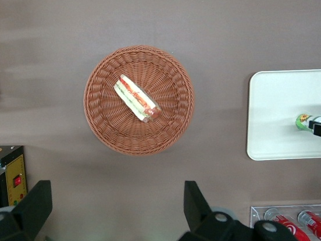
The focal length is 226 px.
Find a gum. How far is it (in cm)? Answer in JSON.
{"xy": [302, 122], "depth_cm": 60.4}
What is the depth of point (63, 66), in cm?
60.7
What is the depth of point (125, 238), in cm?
68.6
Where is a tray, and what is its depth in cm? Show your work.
Position in the image: (277, 115)
Opposite edges: (284, 70), (284, 159)
Apparent size = 159 - 70 = 89 px
Physical size ~ 25.5 cm
Depth = focal length * physical size / apparent size = 226 * 25.5 / 89 = 64.8 cm
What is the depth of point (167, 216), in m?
0.679
